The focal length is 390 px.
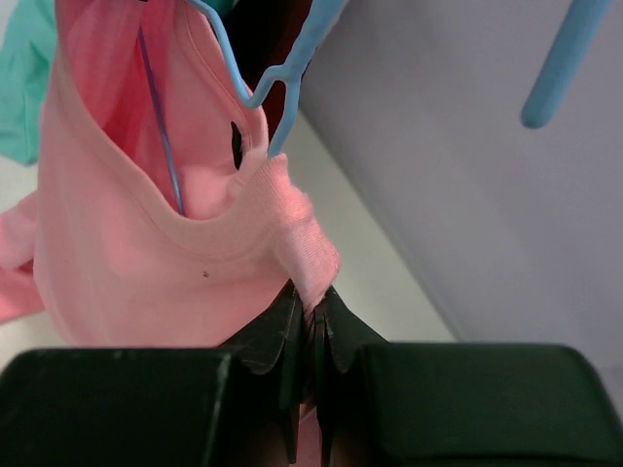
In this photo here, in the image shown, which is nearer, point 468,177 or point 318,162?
point 468,177

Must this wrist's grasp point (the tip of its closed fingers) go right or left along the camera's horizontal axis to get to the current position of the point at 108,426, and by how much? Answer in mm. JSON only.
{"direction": "left", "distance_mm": 16}

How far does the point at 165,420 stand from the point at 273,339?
54mm

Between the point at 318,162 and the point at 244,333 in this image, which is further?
the point at 318,162

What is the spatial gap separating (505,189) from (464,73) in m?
0.188

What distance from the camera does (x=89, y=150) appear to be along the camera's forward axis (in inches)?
7.49

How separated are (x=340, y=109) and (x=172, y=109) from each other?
1.931ft

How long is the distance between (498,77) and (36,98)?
63.6 cm

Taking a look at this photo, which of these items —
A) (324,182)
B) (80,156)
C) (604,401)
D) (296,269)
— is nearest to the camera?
(604,401)

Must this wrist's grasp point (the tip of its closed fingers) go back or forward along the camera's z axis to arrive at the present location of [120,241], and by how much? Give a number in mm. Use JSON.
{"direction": "forward", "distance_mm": 49}

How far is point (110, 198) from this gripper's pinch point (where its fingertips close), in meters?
0.118

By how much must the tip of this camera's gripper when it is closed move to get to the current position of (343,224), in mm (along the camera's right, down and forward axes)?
(66, -35, 577)

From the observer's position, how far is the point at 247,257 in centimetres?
14.6

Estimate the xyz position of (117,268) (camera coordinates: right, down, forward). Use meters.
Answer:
(-0.101, 0.019, 0.201)

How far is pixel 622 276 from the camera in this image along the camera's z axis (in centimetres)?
53.9

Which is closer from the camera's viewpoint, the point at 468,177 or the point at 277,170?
the point at 277,170

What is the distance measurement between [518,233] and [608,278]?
5.30 inches

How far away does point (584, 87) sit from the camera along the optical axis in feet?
1.544

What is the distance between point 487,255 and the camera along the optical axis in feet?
2.197

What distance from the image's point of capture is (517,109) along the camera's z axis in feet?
1.750

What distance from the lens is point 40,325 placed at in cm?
44.2

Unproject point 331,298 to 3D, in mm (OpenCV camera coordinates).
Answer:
(7, 20, 115)

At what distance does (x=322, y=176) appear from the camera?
2.431 feet

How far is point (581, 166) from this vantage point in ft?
1.680

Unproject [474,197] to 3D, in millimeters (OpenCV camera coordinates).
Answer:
(278, -57, 638)

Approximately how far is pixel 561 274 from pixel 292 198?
62.8 centimetres

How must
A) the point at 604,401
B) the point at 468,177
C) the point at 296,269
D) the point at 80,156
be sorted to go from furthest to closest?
the point at 468,177 → the point at 80,156 → the point at 296,269 → the point at 604,401
